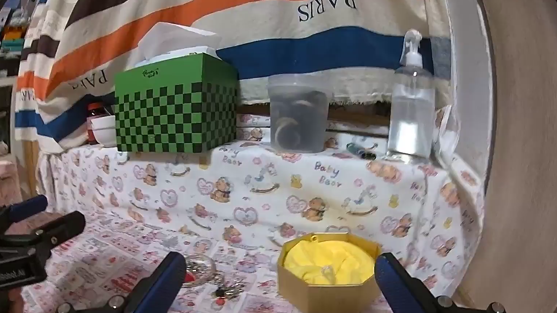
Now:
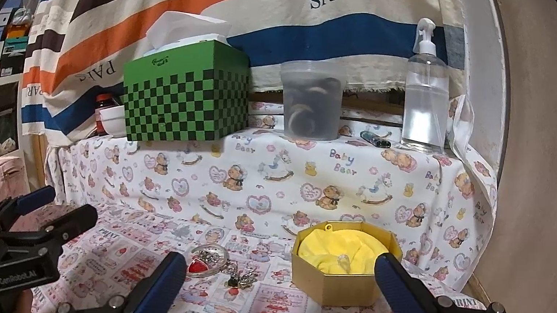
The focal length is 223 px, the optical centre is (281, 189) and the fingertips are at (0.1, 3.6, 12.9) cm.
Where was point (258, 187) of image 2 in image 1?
[245, 199]
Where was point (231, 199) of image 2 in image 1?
[219, 210]
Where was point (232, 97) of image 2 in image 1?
[220, 110]
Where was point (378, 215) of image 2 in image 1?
[363, 226]
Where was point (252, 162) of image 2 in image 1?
[239, 174]
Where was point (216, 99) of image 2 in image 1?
[204, 112]
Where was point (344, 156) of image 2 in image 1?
[329, 169]
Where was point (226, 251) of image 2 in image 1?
[213, 261]
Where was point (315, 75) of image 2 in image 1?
[301, 88]
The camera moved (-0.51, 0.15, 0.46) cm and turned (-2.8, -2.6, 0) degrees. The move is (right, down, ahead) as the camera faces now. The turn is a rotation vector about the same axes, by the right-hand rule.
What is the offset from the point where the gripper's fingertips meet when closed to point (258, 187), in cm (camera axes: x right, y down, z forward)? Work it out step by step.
Same point in image 1: (245, 199)
Lens distortion: small
With the camera's turn undone = (245, 199) rotated by (2.8, 2.6, 0) degrees = (255, 188)
Parallax in x = 255 - 258 = -3 px, too small to triangulate
Depth by eye ~ 30.2 cm
Right of the camera = (x - centre x) * depth / focal length = (258 - 281) * 30.2 / 223 = -3.1 cm
Down from the camera = (y - centre y) * depth / focal length = (187 - 189) * 30.2 / 223 = -0.3 cm
Offset = (right, down, depth) - fingertips = (-3.1, -0.3, 30.2) - (0.1, 3.6, 12.9) = (-3.2, -3.9, 17.3) cm
Between the fingers? no
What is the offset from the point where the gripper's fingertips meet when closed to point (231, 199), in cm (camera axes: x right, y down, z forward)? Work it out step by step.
Same point in image 1: (219, 210)
Lens distortion: small
With the camera's turn undone = (219, 210) rotated by (2.8, 2.6, 0) degrees = (230, 199)
Parallax in x = 230 - 231 = -1 px, too small to triangulate
Depth by eye ~ 31.5 cm
Right of the camera = (x - centre x) * depth / focal length = (231 - 281) * 31.5 / 223 = -7.1 cm
Down from the camera = (y - centre y) * depth / focal length = (199 - 189) * 31.5 / 223 = 1.4 cm
Offset = (right, down, depth) - fingertips = (-7.1, 1.4, 31.5) - (0.1, 3.6, 12.9) = (-7.2, -2.2, 18.6) cm
Between the fingers? no
